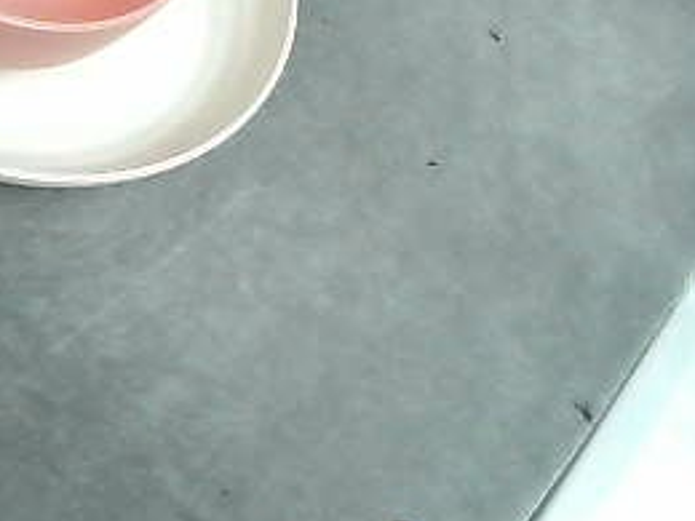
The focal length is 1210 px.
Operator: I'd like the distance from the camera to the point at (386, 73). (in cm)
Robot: 47.3 cm
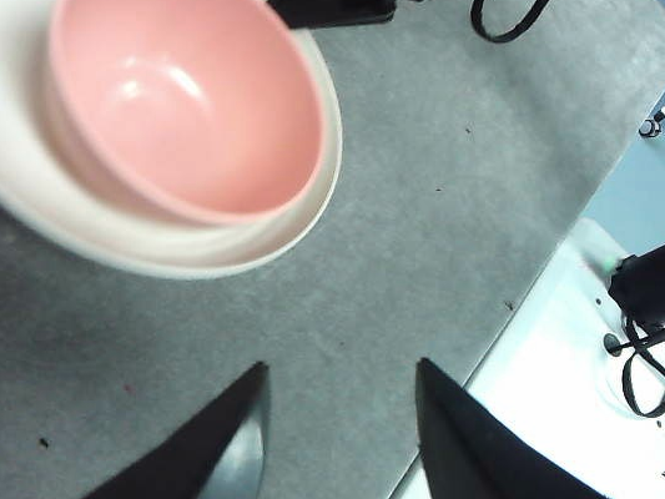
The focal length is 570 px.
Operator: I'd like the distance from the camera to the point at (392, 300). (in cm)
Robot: 39.2 cm
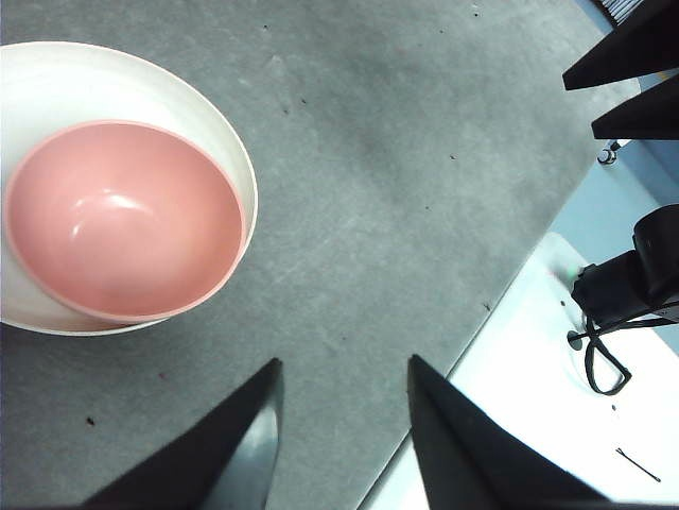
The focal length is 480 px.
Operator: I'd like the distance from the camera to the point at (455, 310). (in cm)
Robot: 42.2 cm
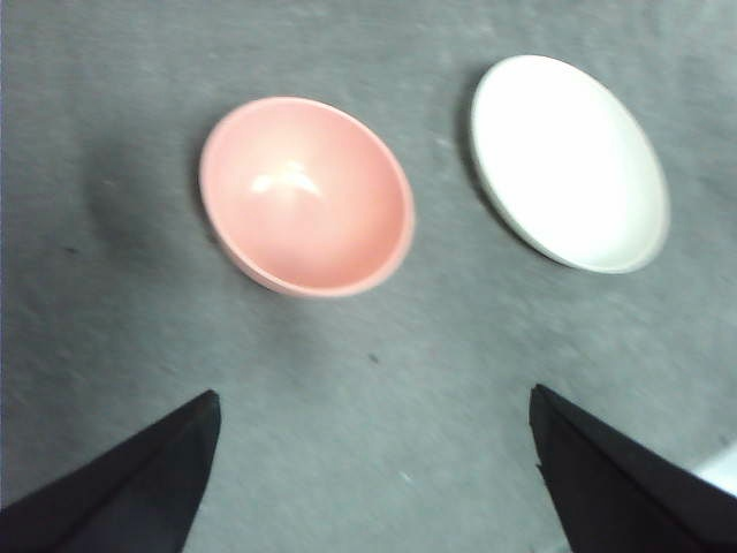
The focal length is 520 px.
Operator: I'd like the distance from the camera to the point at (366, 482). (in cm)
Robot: 31.2 cm
